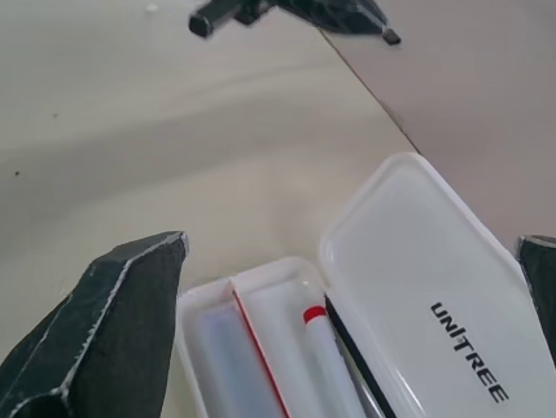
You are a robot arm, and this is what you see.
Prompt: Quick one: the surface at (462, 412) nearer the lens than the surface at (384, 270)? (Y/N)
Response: Y

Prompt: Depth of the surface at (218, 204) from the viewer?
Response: It's roughly 35.3 cm from the lens.

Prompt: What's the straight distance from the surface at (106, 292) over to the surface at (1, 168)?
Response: 35.2 cm

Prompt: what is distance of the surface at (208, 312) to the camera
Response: 29.7 cm or so.

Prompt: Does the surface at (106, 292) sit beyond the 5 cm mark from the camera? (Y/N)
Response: Y

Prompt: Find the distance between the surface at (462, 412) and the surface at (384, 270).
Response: Looks like 7.9 cm.

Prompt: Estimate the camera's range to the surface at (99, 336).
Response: That's 6.5 cm.

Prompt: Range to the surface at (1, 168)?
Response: The surface at (1, 168) sits about 37.5 cm away.

